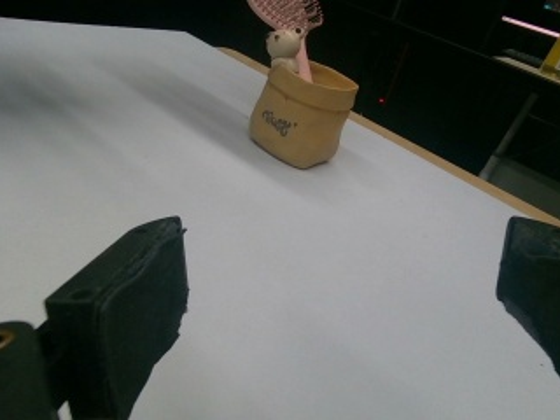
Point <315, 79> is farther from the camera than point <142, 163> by 6.7 centimetres.
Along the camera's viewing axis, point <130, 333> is 6.8 centimetres out.
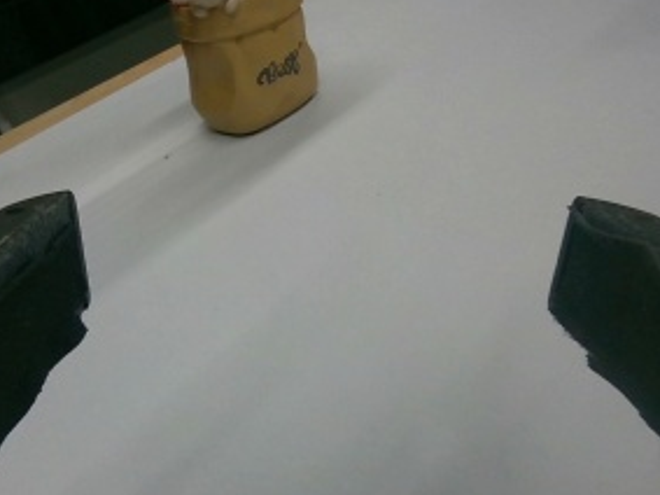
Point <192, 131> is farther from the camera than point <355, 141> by 4.6 centimetres.
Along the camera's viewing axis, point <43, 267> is 7.6 centimetres out.
